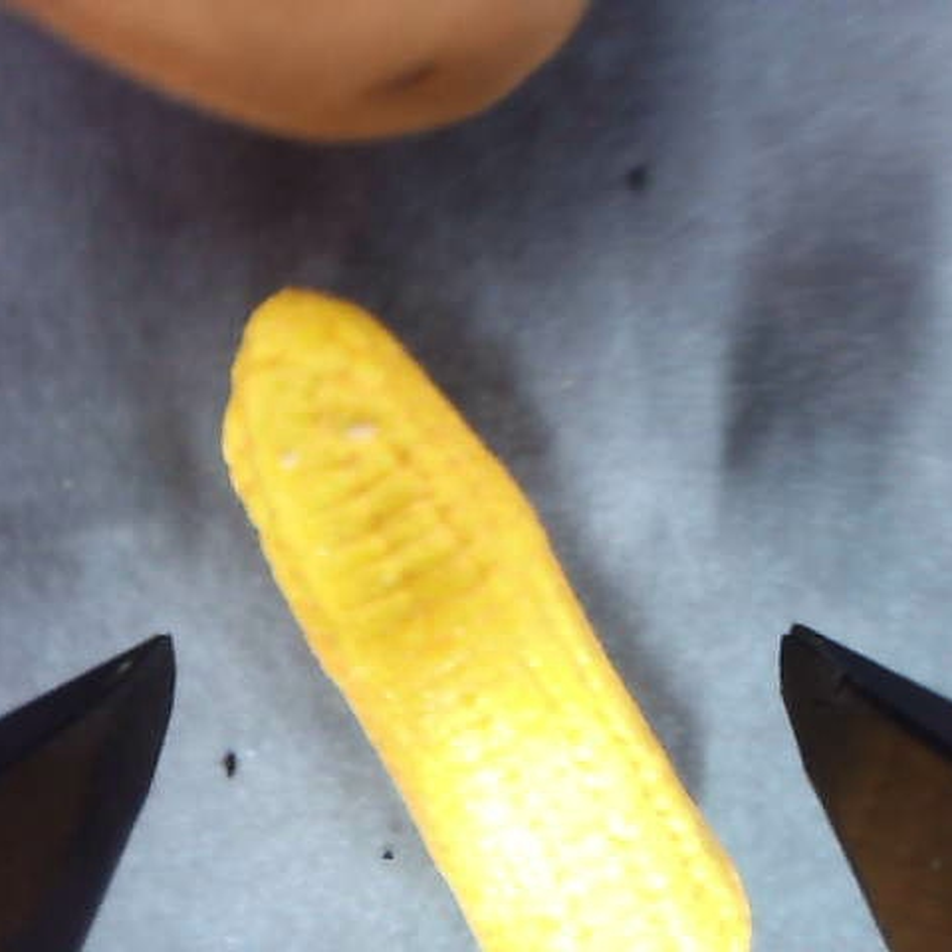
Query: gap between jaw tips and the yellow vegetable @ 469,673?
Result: 0.9 cm.
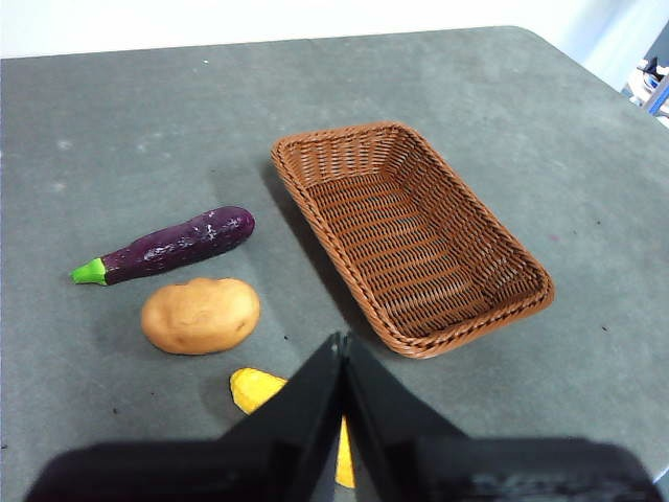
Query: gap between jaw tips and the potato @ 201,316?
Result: 26.3 cm.
